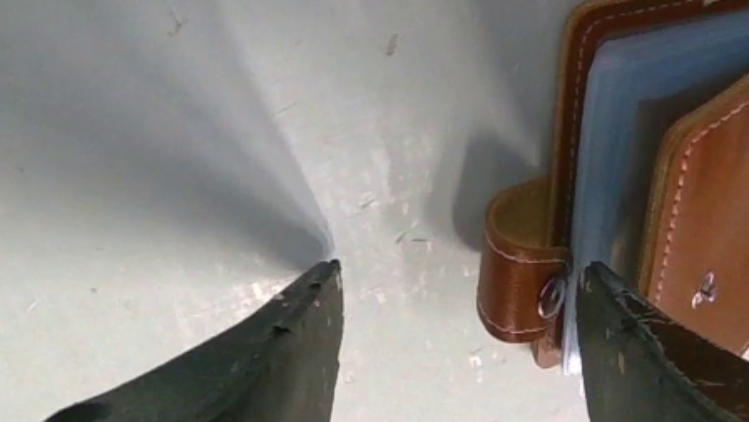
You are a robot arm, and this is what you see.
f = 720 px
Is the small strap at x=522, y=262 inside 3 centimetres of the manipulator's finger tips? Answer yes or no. yes
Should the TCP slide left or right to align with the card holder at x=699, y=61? Right, I think.
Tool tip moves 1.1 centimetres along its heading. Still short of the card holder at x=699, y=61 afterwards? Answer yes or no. yes
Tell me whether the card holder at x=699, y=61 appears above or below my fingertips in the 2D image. The card holder at x=699, y=61 appears above the fingertips in the 2D image.
